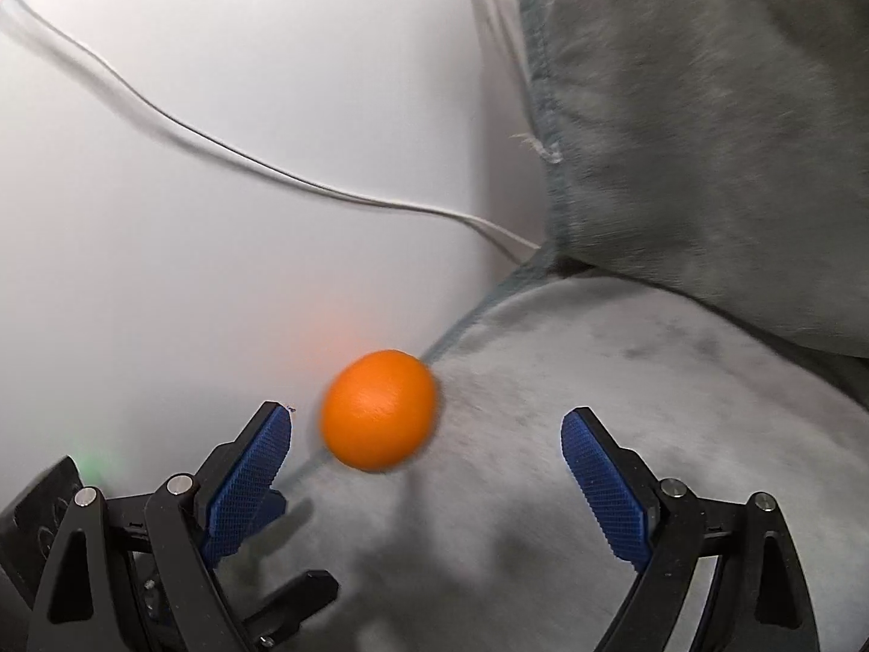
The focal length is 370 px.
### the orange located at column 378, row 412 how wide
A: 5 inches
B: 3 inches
B

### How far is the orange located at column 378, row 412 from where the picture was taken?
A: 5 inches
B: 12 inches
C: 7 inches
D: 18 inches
C

